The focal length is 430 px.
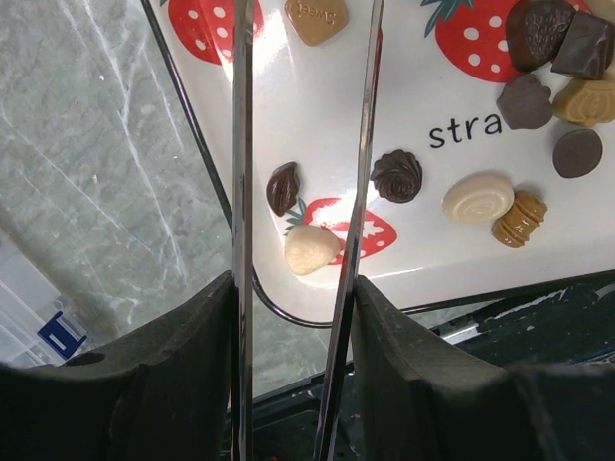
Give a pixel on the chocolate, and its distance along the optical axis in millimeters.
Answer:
(478, 197), 236 millimeters

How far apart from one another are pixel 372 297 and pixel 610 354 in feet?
0.86

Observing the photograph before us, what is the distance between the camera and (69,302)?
312 mm

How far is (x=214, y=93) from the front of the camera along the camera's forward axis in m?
0.23

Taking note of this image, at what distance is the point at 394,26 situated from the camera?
21.3 centimetres

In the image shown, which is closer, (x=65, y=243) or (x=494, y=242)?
(x=494, y=242)

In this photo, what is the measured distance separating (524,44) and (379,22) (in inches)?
2.74

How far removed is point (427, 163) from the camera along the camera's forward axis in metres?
0.24

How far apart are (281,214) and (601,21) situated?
0.18m

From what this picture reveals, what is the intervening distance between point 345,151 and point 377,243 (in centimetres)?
6.2

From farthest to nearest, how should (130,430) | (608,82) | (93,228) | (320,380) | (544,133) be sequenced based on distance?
(320,380), (93,228), (544,133), (608,82), (130,430)

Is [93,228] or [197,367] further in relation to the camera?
[93,228]

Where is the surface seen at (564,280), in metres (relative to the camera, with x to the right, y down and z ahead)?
(0.154, 0.030, 0.251)

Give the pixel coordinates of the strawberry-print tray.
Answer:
[580,233]

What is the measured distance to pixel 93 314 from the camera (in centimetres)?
31.9

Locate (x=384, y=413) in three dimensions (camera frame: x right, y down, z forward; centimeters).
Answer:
(1.5, 3.6, 8.5)

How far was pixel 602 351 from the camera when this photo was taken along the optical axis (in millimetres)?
287

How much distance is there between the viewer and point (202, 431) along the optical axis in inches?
3.98

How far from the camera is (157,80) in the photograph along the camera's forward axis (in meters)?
0.24
